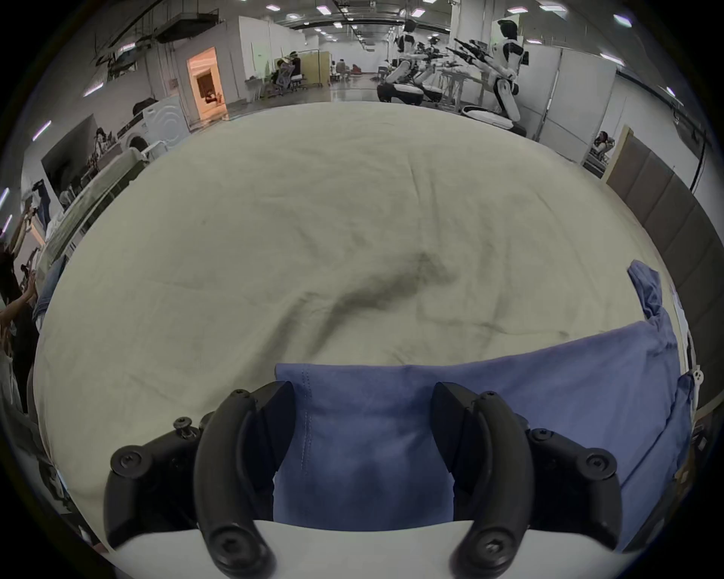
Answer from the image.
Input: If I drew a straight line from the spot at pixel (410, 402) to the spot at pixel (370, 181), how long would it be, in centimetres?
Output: 19.5 cm
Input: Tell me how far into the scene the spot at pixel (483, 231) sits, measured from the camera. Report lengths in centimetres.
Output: 16.0 cm
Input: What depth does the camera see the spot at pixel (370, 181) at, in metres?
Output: 0.198 m
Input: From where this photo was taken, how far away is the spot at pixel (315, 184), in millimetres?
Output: 194 mm
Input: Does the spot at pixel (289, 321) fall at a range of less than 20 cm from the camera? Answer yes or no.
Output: Yes
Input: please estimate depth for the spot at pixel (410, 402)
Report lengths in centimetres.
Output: 9.7 cm
